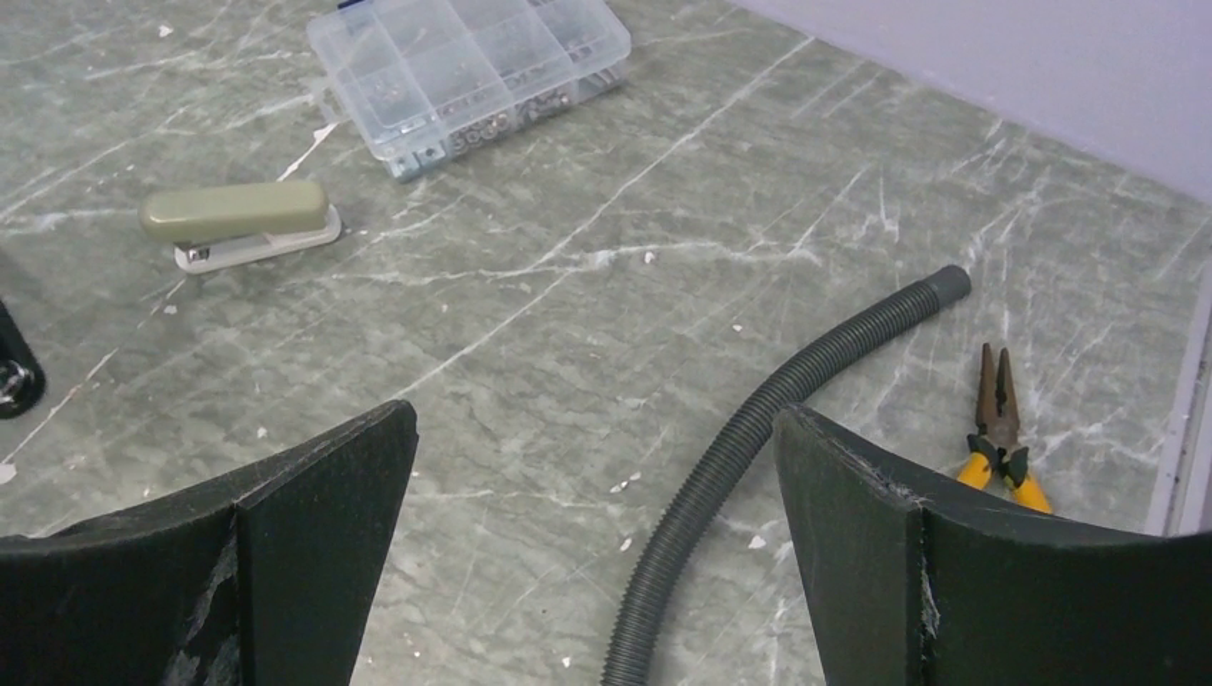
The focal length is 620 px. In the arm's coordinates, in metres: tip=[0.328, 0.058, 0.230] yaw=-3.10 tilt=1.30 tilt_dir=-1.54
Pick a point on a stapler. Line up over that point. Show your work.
Stapler: pixel (233, 225)
Where the gripper would land: (601, 535)
Offset right in the image ≈ -0.228 m
Offset up in the image ≈ 0.178 m
Image right, in the arm's axes = (cos(yaw), sin(yaw)) = (cos(-3.10), sin(-3.10)) = (-0.999, -0.042)
Image up, in the arm's axes = (-sin(yaw), cos(yaw)) = (0.042, -0.999)
Move = offset right × image right + offset up × image up = -0.228 × (-0.999, -0.042) + 0.178 × (0.042, -0.999) = (0.235, -0.168) m
Goal = tip + move = (0.328, 0.058) + (0.235, -0.168) = (0.563, -0.110) m
Distance to move = √(0.235² + (-0.168)²) = 0.289 m
Lined up before the move (within 0.02 m)? 0.289 ≥ 0.02, so no
